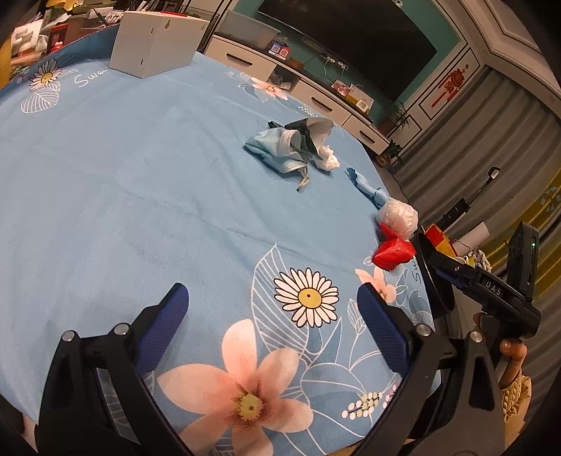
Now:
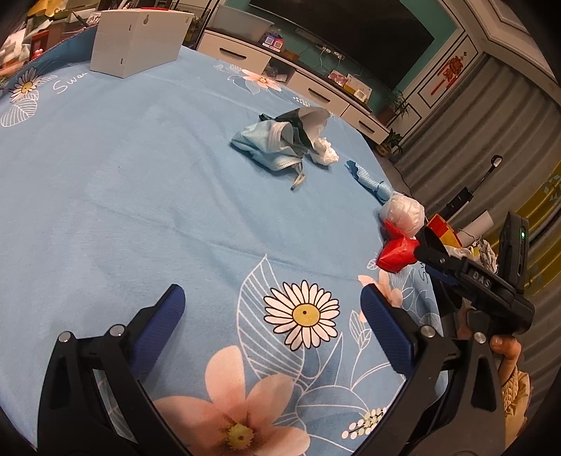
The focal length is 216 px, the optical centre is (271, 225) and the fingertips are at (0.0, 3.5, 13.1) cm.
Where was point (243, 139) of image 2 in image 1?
[256, 143]
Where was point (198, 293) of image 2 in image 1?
[217, 270]
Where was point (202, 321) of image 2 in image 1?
[220, 295]
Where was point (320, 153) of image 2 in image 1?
[324, 160]
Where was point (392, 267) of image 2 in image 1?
[386, 265]
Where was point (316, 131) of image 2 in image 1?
[320, 139]
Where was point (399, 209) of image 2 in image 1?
[394, 213]
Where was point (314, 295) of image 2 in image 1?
[317, 281]
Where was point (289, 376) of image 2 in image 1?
[295, 350]
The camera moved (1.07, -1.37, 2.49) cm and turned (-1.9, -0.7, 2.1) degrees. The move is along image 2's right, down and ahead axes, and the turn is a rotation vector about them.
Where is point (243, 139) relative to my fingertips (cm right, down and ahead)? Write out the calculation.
Same point in image 1: (256, 143)
Lens distortion: too large to triangulate
Depth by eye ≈ 22.0 cm
Right of the camera ≈ -3.1 cm
Down from the camera ≈ -9.4 cm
Offset = (right, down, depth) - fingertips = (-3.1, -9.4, 22.0) - (0.0, 3.5, 13.1) = (-3.1, -12.9, 8.9) cm
Would the fingertips close on that exact spot? no
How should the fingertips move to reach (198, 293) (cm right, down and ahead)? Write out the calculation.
Same point in image 1: (217, 270)
Lens distortion: too large to triangulate
Depth by eye ≈ 12.7 cm
Right of the camera ≈ -4.6 cm
Down from the camera ≈ 4.3 cm
Offset = (right, down, depth) - fingertips = (-4.6, 4.3, 12.7) - (0.0, 3.5, 13.1) = (-4.6, 0.8, -0.4) cm
Would the fingertips close on that exact spot? maybe
